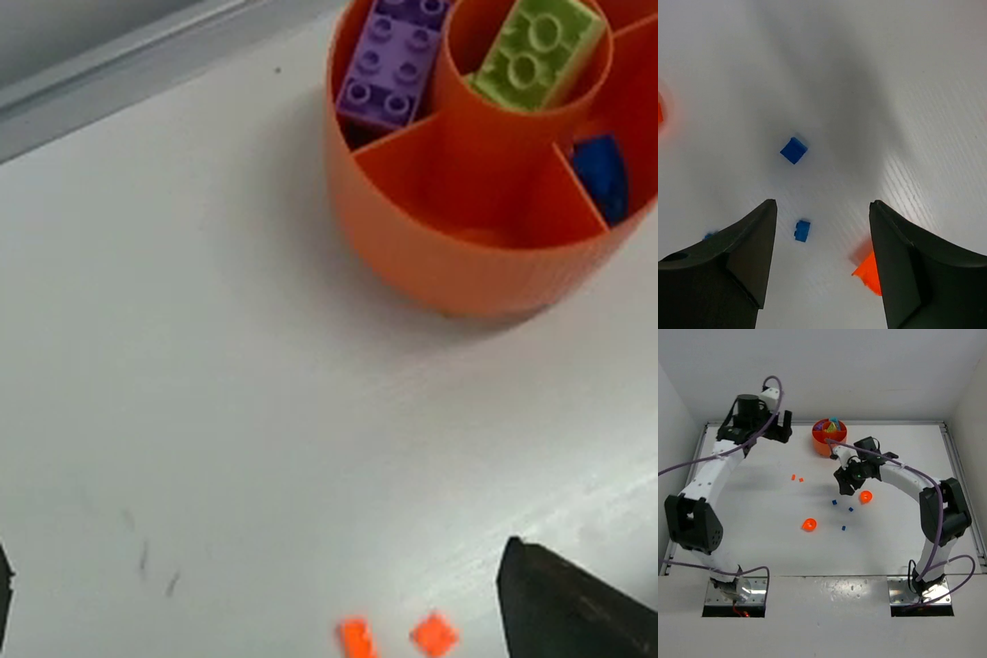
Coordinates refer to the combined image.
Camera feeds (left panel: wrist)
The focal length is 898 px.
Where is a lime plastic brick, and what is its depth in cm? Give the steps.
Position in the image: (535, 44)
Endpoints: (501, 25), (577, 76)
Apparent span = sqrt((577 - 501)**2 + (76 - 25)**2) = 92 px
Actual span ~ 3.6 cm
Distance = focal length * actual span / apparent span = 898 * 3.6 / 92 = 35.1 cm
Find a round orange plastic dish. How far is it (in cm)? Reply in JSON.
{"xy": [465, 277], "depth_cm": 36.6}
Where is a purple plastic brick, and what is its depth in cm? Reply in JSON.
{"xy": [391, 53], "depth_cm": 36.0}
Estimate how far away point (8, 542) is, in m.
0.412
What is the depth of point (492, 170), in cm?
36.4
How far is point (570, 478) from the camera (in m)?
0.415
